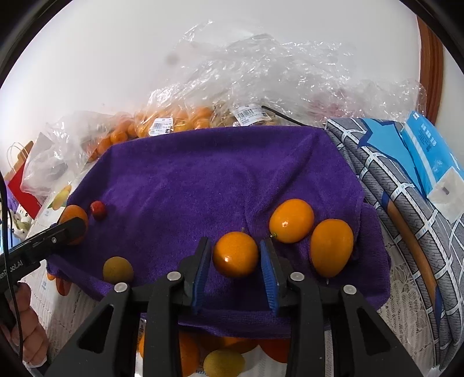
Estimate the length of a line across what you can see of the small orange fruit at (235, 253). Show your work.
Actual size ≈ 2.9 cm
Opposite edges: (235, 231), (235, 277)
Size in the image = 277 - 231 = 46 px
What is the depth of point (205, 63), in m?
0.271
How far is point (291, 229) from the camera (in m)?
0.122
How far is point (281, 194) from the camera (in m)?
0.164
